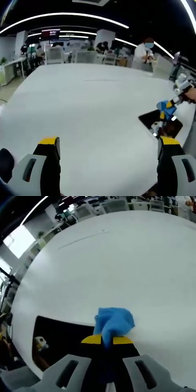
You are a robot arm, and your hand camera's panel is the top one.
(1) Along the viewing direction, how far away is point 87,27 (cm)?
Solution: I'd say 376.8 cm.
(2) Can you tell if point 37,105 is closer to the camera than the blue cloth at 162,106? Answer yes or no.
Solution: Yes.
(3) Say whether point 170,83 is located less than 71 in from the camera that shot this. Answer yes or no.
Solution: Yes.
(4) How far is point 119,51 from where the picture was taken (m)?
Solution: Looks like 4.265 m.
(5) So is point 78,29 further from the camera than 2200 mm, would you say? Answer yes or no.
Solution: Yes.
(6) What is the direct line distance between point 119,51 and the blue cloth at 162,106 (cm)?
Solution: Roughly 479.0 cm.
